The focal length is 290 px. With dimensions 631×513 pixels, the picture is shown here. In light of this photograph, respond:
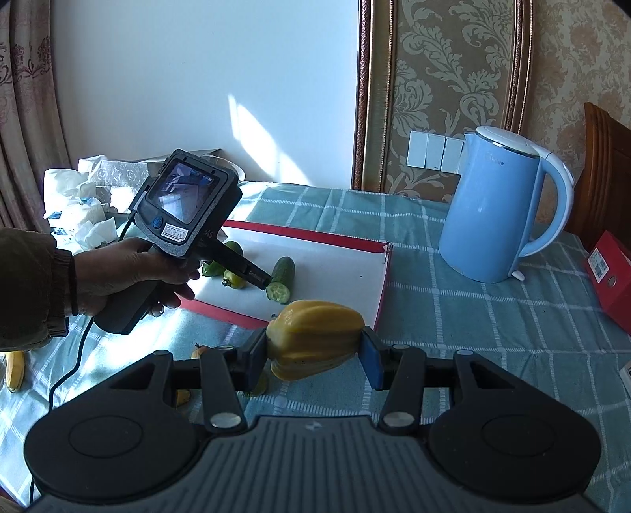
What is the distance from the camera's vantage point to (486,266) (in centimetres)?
41.5

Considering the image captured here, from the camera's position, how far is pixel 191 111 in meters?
0.771

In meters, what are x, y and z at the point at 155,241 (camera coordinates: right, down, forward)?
(-0.139, -0.019, 0.234)

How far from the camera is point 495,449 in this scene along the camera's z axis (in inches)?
1.62

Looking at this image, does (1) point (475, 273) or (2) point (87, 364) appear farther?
(1) point (475, 273)

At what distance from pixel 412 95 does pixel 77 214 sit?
792 millimetres

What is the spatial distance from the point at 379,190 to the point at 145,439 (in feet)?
2.421

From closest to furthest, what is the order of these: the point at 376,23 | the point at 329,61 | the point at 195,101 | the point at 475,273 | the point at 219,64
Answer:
the point at 475,273, the point at 376,23, the point at 329,61, the point at 219,64, the point at 195,101

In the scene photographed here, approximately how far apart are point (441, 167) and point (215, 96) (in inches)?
25.72

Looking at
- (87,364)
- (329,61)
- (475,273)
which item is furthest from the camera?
(329,61)

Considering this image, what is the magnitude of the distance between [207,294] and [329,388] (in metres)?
0.221

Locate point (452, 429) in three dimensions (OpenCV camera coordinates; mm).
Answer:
(29, 35, 50)

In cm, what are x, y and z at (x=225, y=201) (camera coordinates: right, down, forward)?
(-7.4, -5.2, 23.9)

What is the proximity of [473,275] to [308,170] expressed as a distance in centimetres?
56.1

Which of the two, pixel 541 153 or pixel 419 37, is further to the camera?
pixel 419 37

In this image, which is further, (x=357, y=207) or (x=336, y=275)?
(x=357, y=207)

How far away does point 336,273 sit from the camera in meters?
0.441

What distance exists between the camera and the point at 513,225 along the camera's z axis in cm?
36.8

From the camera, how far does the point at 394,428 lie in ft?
0.177

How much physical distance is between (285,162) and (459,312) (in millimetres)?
645

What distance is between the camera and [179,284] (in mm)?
283

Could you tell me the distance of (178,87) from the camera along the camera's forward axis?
0.721 meters

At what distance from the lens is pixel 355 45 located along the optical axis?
56.9cm
